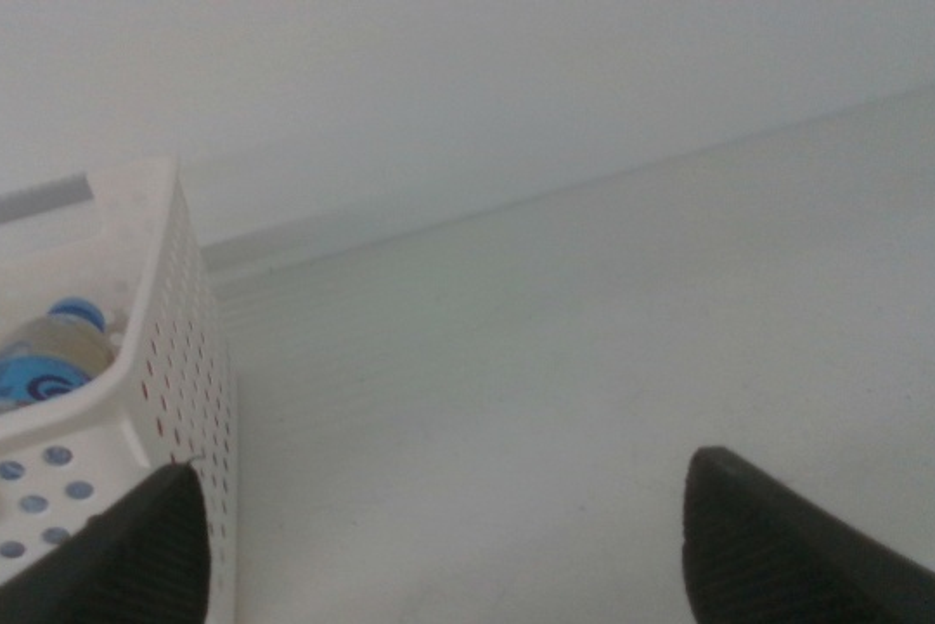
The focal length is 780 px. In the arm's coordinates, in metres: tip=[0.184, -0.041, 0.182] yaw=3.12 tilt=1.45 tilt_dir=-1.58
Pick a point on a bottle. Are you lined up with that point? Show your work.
Bottle: at (52, 354)
Spot straight below the gripper: below the picture
Offset right in the picture ≈ -0.188 m
Offset up in the picture ≈ 0.221 m
Picture right, in the arm's axes = (cos(yaw), sin(yaw)) = (cos(3.12), sin(3.12)) = (-1.000, 0.022)
Picture up, in the arm's axes = (-sin(yaw), cos(yaw)) = (-0.022, -1.000)
Move = offset right × picture right + offset up × picture up = -0.188 × (-1.000, 0.022) + 0.221 × (-0.022, -1.000) = (0.183, -0.225) m
Goal = tip + move = (0.184, -0.041) + (0.183, -0.225) = (0.367, -0.266) m
Distance to move = √(0.183² + (-0.225)²) = 0.290 m
Lined up (within 0.02 m)? 0.290 ≥ 0.02, so no
